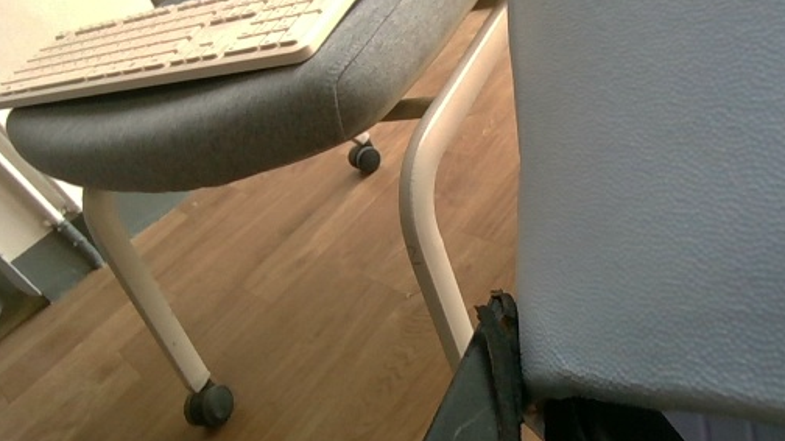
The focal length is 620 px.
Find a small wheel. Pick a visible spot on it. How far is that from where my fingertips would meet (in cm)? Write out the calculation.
Where the fingertips would meet: at (522, 311), depth: about 10.2 cm
Small wheel: at (207, 405), depth: about 83.4 cm
Forward = object depth - fingertip depth = 83.4 - 10.2 = 73.2 cm
Right of the fingertips: about -36.1 cm
Down from the fingertips: about 28.4 cm
Distance = sqrt(forward^2 + right^2 + down^2) = sqrt(73.2^2 + (-36.1)^2 + 28.4^2) = 86.4 cm
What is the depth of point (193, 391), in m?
0.824
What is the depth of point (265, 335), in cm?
100.3
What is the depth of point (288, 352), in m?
0.946
